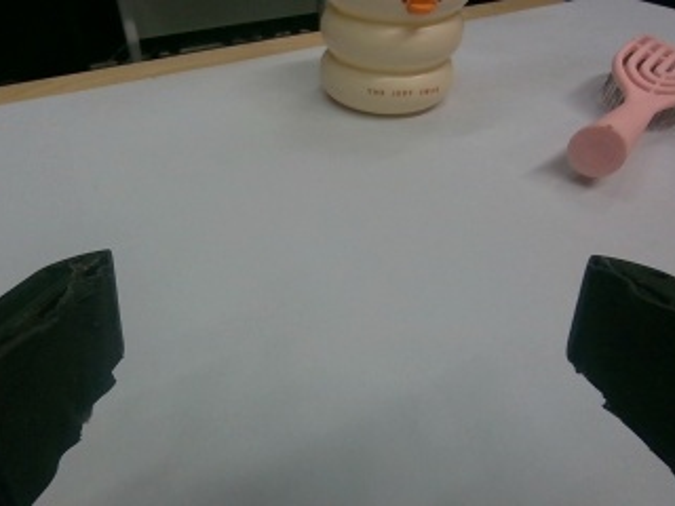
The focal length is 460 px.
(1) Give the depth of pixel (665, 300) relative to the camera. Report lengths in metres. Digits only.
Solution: 0.07
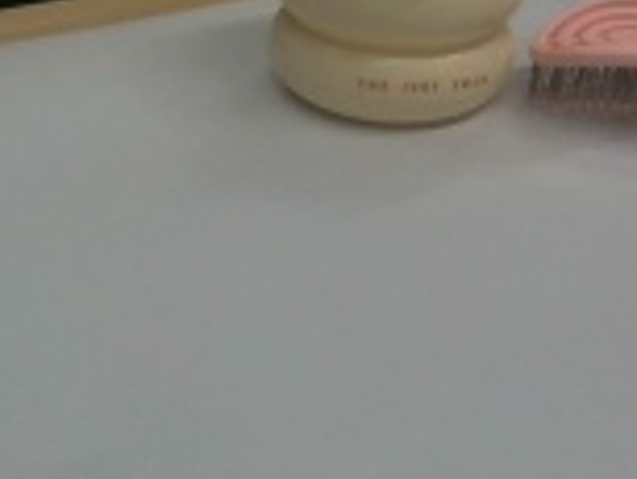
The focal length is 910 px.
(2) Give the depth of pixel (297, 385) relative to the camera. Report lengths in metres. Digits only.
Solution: 0.25
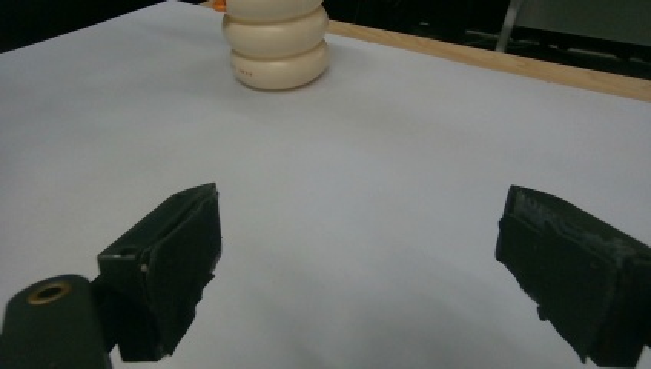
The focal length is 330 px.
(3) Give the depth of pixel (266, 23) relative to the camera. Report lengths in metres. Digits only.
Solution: 0.28
